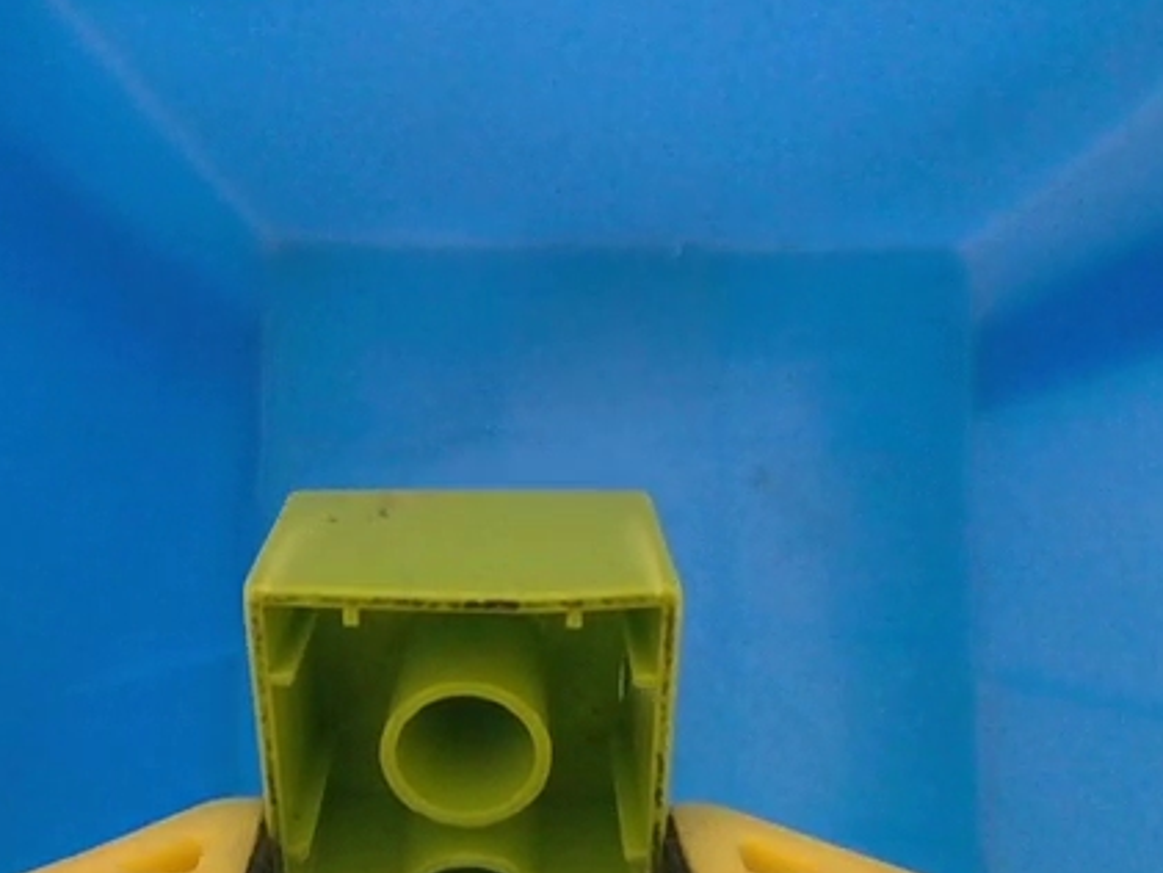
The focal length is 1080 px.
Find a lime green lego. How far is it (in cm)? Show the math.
Pixel: (459, 650)
Edges: (269, 806), (661, 806)
Span in the image = 661 - 269 = 392 px
Physical span ≈ 3.0 cm
Distance from the camera = focal length · physical span / span in the image = 1080 · 3.0 / 392 = 8.3 cm
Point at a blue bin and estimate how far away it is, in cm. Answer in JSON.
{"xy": [87, 175], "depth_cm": 12.5}
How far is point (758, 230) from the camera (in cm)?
17.9
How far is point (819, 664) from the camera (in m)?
0.182
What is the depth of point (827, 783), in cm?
18.0
